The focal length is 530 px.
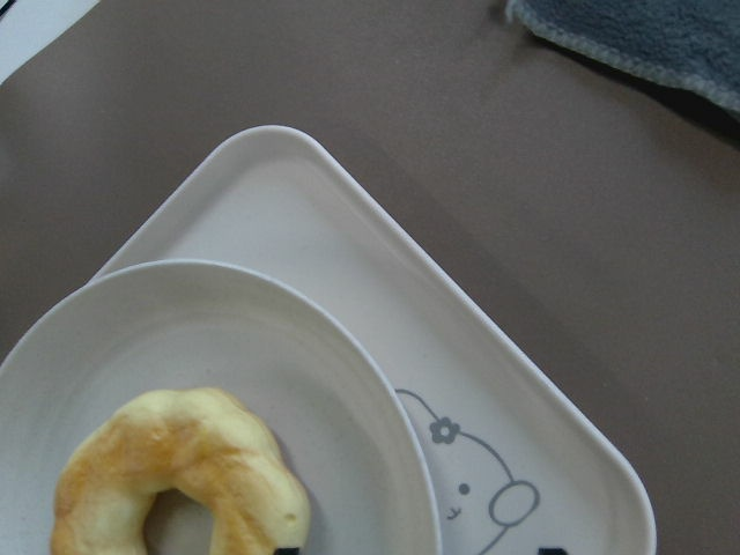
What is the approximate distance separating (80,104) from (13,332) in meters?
0.116

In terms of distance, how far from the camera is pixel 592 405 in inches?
7.16

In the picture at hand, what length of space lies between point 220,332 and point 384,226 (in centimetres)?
7.9

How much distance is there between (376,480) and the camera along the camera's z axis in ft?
0.631

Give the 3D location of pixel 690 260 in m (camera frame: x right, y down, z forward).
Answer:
(0.108, -0.005, 0.180)

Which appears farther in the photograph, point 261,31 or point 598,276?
point 261,31

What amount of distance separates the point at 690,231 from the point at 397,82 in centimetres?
12.4

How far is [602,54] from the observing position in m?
0.197

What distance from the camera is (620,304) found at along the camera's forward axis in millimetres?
184

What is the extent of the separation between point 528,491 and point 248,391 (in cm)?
11.0

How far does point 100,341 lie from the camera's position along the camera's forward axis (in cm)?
22.1

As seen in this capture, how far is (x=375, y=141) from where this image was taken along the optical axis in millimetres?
219

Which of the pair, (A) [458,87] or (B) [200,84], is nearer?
(A) [458,87]

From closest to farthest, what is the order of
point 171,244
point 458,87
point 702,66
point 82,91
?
1. point 702,66
2. point 458,87
3. point 171,244
4. point 82,91

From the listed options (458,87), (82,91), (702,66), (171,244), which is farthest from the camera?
(82,91)

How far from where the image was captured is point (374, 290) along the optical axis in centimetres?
20.7

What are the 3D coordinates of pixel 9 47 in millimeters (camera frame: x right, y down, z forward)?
(-194, -122, 285)

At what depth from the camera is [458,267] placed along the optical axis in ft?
0.662

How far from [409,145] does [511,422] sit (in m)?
0.112

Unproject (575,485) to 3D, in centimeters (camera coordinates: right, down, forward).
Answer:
(6.8, 6.9, 17.7)

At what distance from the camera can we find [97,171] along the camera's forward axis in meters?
0.257

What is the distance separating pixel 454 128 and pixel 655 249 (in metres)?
0.085

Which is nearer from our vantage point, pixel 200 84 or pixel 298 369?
pixel 298 369
